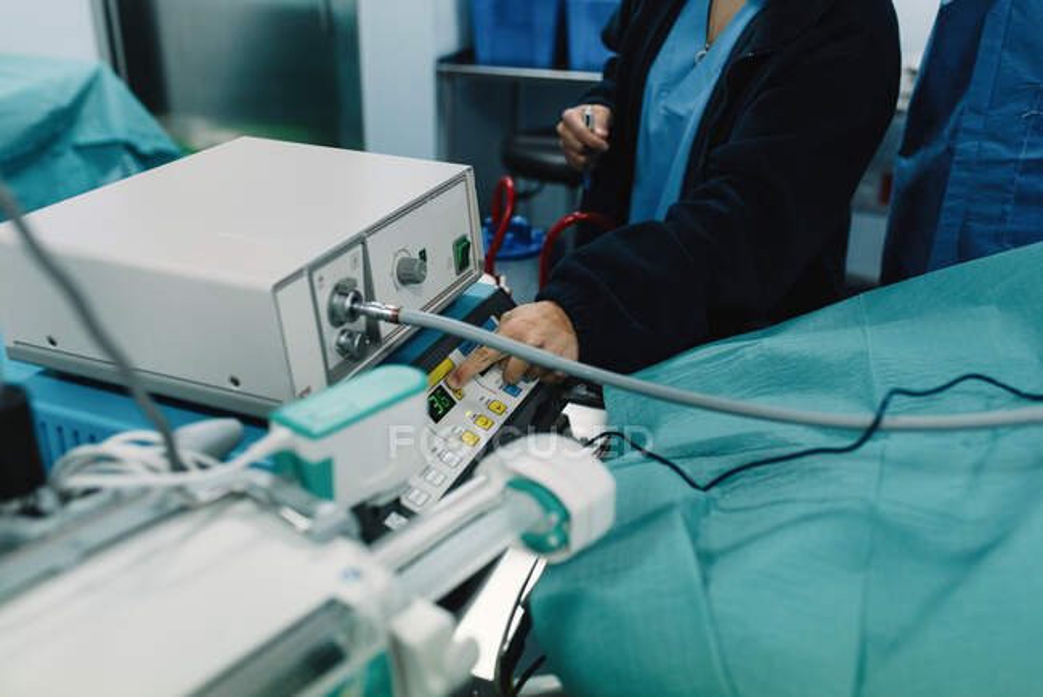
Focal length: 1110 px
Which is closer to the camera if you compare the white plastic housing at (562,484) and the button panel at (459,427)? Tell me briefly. The nearer one is the white plastic housing.
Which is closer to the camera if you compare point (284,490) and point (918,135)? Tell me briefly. The nearer one is point (284,490).
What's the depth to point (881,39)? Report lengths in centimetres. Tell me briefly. I'd estimate 121.5 cm.
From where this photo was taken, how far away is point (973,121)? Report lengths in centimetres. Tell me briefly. That's 123.9 cm.
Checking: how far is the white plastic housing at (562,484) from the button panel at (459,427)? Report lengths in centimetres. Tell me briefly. Close to 28.2 cm.
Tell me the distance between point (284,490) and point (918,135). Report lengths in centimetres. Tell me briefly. Roughly 99.4 cm.
